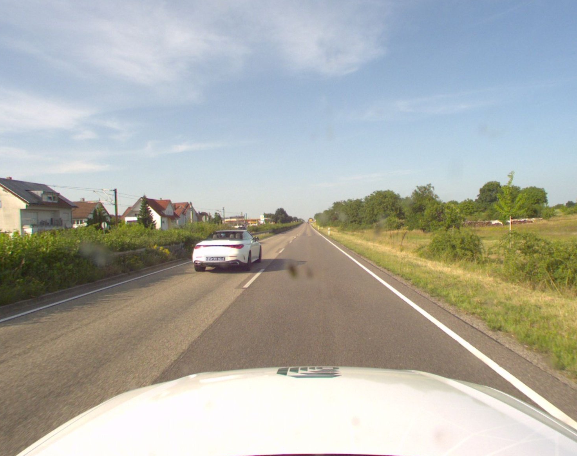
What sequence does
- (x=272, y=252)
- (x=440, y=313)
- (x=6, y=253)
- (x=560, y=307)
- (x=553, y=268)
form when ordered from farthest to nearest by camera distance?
(x=272, y=252) > (x=553, y=268) > (x=6, y=253) > (x=560, y=307) > (x=440, y=313)

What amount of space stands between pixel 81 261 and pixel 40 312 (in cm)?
343

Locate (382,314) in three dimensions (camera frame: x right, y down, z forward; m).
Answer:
(1.59, 1.43, 6.32)

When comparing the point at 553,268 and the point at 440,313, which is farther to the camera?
the point at 553,268

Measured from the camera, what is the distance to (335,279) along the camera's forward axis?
34.1ft

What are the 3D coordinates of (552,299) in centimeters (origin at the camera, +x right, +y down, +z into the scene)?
(587, 155, 819)

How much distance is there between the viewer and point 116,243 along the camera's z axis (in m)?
12.6

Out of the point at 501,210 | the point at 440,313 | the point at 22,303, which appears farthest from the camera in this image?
the point at 501,210

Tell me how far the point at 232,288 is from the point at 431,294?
4.58 metres

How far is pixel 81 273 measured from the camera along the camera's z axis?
967cm

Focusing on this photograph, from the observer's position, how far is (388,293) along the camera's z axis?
27.1 ft

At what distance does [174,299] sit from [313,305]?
302cm

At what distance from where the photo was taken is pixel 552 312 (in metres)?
6.34

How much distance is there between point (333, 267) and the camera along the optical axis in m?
13.2

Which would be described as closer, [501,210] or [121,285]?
[121,285]

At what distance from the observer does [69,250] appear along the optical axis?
32.8 ft

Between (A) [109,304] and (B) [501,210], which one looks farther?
(B) [501,210]

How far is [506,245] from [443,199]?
128 ft

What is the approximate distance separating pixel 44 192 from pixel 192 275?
200 feet

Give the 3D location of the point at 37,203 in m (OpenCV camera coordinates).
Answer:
(-37.54, -3.58, 58.49)

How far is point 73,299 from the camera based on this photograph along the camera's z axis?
836 cm

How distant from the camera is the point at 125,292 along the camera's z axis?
903 cm

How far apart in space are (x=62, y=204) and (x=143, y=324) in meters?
68.9
